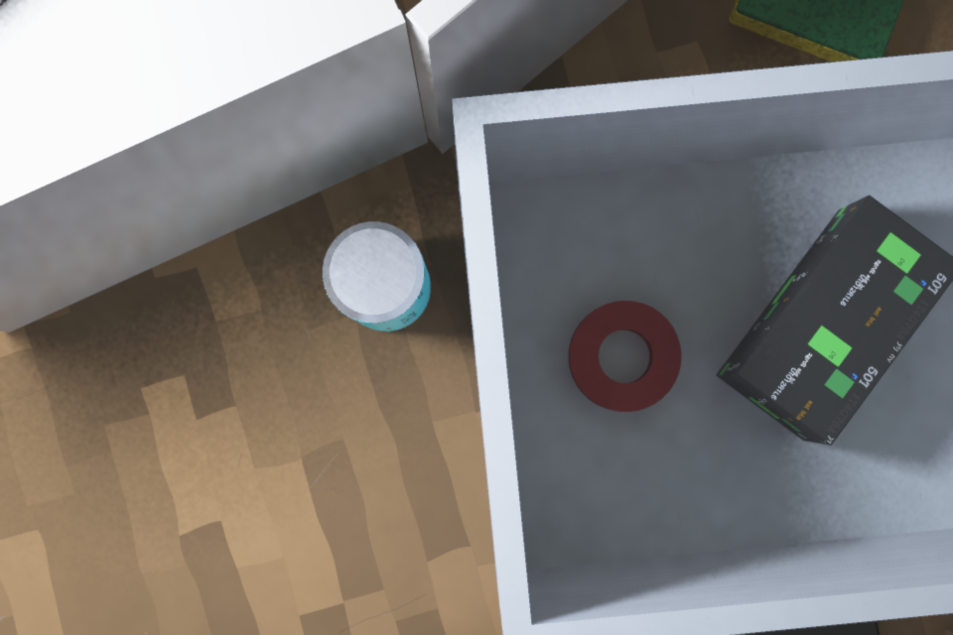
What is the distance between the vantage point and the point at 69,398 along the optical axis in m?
0.959

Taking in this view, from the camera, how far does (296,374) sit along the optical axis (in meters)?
0.960

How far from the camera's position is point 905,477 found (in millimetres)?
955

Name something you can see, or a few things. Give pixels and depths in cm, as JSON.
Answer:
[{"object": "can", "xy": [376, 276], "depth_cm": 82.8}]

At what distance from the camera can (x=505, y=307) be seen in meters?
0.959

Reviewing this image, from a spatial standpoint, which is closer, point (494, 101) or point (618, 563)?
point (494, 101)

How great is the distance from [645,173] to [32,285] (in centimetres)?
36.4

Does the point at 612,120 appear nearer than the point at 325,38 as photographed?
No

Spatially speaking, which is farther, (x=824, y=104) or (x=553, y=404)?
(x=553, y=404)

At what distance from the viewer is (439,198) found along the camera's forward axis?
96.5cm

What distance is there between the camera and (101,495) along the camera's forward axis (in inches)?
37.67

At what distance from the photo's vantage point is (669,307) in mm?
959

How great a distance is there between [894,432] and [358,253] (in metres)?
0.352

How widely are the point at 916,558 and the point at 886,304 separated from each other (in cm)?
14.1

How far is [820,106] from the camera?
79.1 centimetres

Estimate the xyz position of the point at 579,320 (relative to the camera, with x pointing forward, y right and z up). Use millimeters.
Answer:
(959, 62, -2)

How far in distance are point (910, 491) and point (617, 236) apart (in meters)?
0.232

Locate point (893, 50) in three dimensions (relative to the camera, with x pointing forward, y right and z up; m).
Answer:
(0.969, 0.254, 0.163)
